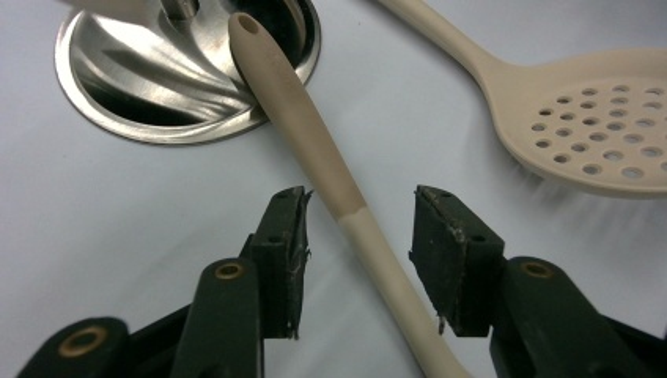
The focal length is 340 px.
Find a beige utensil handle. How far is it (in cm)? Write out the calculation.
Location: (461, 54)
Opposite edges: (433, 41), (449, 22)
Span in pixels = √((449 - 433)² + (41 - 22)²) = 25 px
Actual span ≈ 1.4 cm
Depth = focal length · actual span / span in pixels = 340 · 1.4 / 25 = 19.0 cm
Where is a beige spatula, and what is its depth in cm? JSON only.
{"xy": [578, 106], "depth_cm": 17.2}
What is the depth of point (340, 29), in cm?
20.8
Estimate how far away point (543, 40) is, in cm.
21.5
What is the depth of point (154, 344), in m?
0.063
